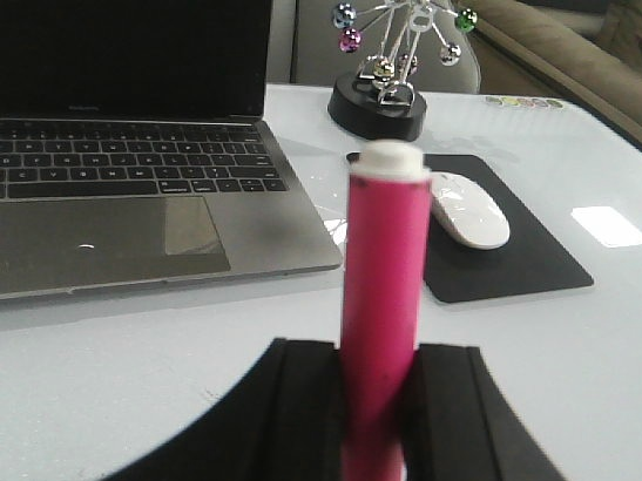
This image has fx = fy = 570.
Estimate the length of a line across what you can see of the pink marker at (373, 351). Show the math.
Physical size ~ 1.3 cm
Edges: (341, 350), (413, 354)
Size in the image = sqrt((413 - 341)**2 + (354 - 350)**2) = 72 px
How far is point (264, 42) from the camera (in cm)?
51.7
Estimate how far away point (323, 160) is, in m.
0.547
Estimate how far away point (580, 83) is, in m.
1.292
